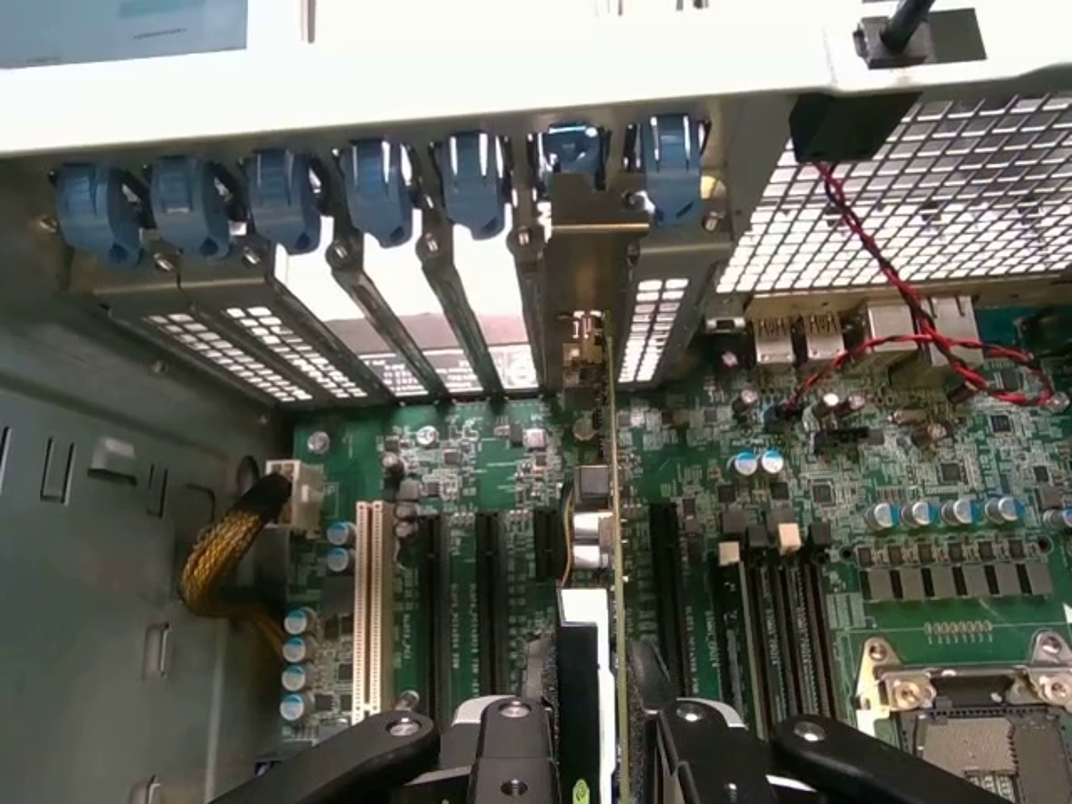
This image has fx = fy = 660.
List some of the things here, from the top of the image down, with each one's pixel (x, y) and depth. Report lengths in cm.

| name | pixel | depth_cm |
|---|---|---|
| blue plastic clip | [672, 146] | 13.0 |
| blue plastic clip | [572, 148] | 13.6 |
| blue plastic clip | [469, 166] | 13.1 |
| blue plastic clip | [282, 200] | 13.4 |
| blue plastic clip | [186, 201] | 13.4 |
| blue plastic clip | [379, 203] | 13.3 |
| blue plastic clip | [94, 211] | 13.5 |
| black yellow cable bundle | [218, 550] | 17.2 |
| green motherboard | [764, 566] | 22.2 |

